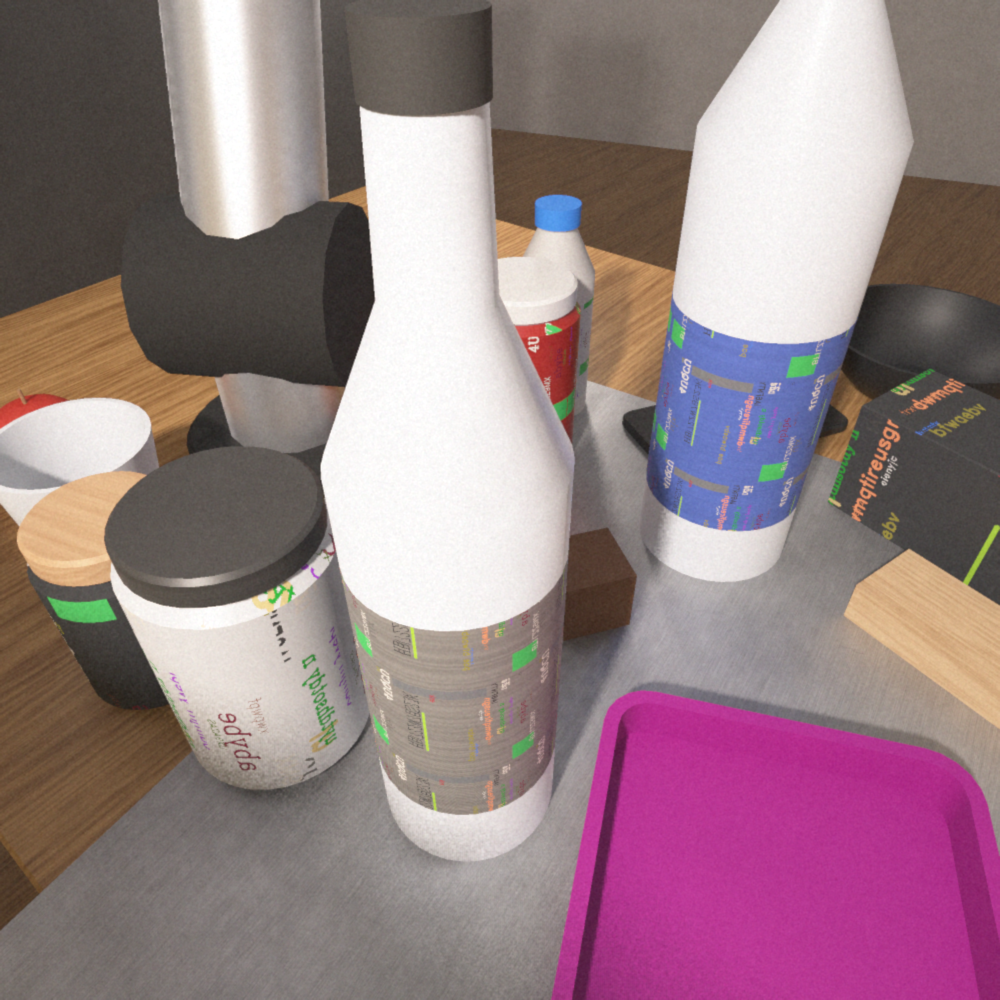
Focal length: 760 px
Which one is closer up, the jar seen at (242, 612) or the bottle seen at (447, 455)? bottle
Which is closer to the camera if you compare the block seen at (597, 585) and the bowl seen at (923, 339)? block
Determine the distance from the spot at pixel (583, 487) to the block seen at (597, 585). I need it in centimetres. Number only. 13.1
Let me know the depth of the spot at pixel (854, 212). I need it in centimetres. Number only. 30.6
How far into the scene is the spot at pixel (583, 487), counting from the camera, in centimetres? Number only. 51.0
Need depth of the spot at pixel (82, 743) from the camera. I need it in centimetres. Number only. 36.7
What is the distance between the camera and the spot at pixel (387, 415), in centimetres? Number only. 19.4
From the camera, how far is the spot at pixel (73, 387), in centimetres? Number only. 61.3
